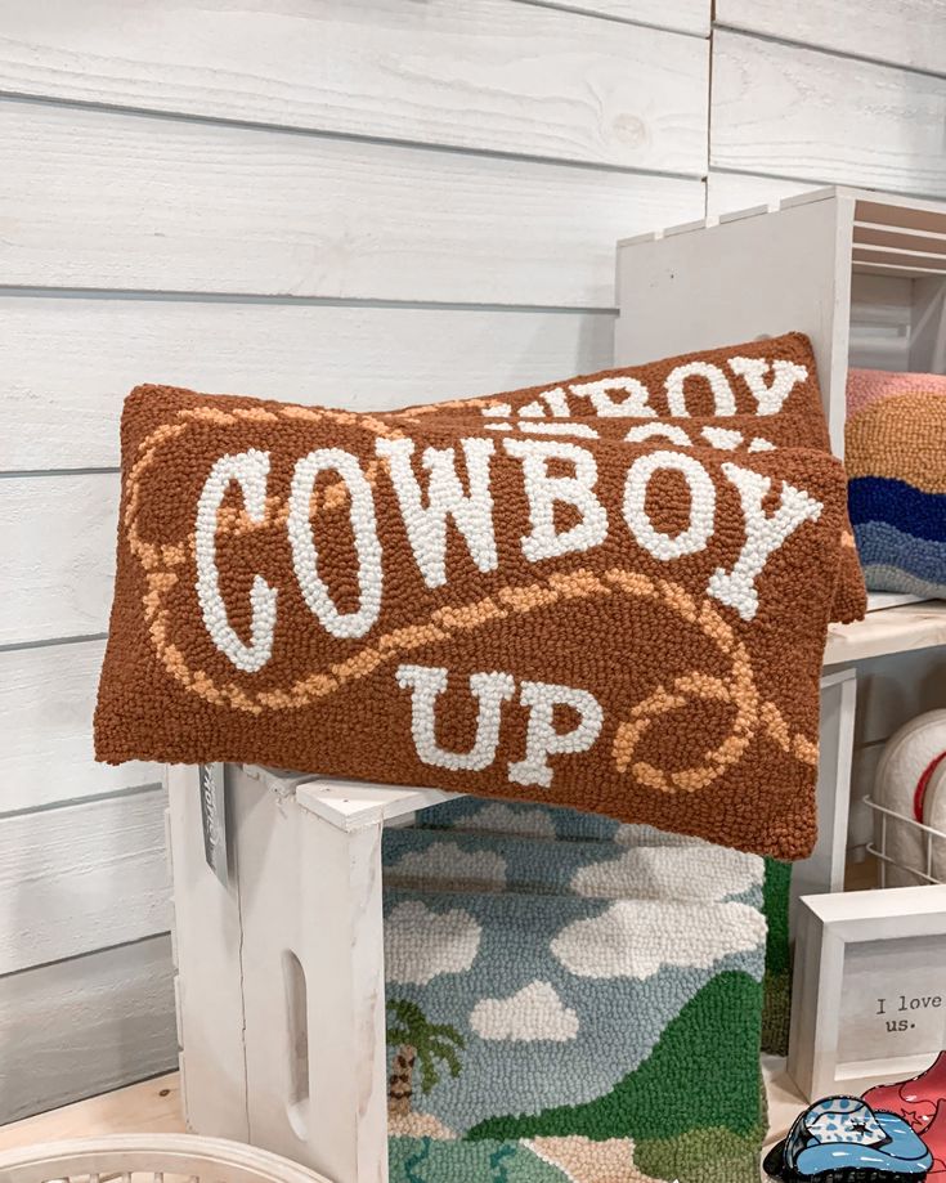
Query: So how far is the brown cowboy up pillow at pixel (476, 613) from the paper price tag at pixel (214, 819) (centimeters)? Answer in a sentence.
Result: Between the brown cowboy up pillow at pixel (476, 613) and the paper price tag at pixel (214, 819), the distance is 28.1cm.
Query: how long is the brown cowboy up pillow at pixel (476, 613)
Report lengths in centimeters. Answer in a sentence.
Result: The real-world length of the brown cowboy up pillow at pixel (476, 613) comes to approximately 47.2cm.
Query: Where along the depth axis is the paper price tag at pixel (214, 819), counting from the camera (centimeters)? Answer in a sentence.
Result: The distance between the lens and the paper price tag at pixel (214, 819) is 117.4cm.
